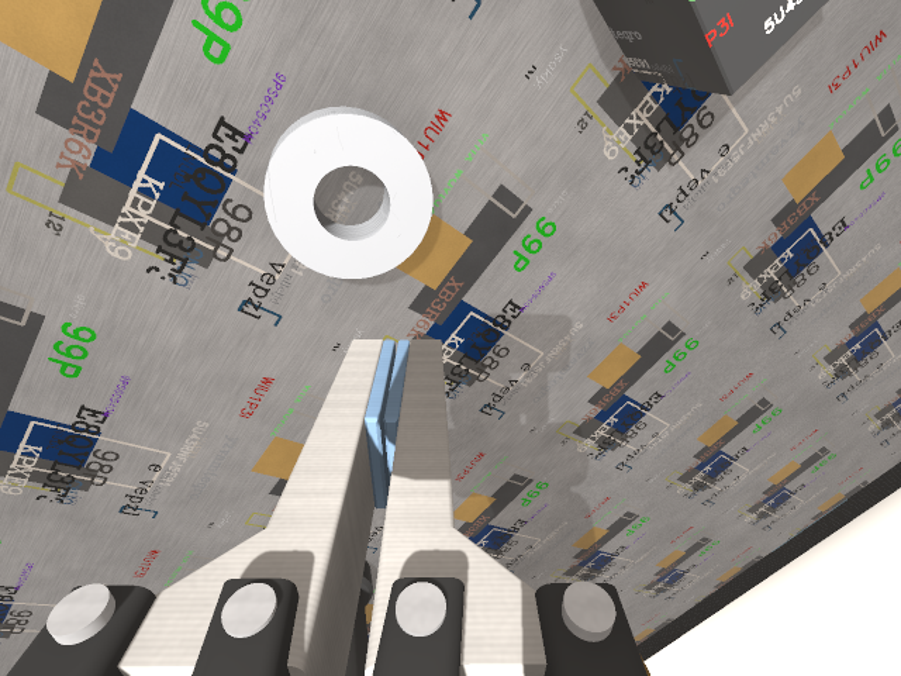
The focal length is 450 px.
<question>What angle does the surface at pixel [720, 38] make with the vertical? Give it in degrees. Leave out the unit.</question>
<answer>89</answer>
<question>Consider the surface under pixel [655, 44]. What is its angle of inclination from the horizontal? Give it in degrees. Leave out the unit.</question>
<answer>90</answer>
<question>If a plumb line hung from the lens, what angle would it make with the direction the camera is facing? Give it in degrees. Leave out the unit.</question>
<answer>38</answer>
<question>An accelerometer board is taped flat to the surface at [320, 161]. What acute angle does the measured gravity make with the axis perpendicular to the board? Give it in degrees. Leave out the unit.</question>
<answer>0</answer>
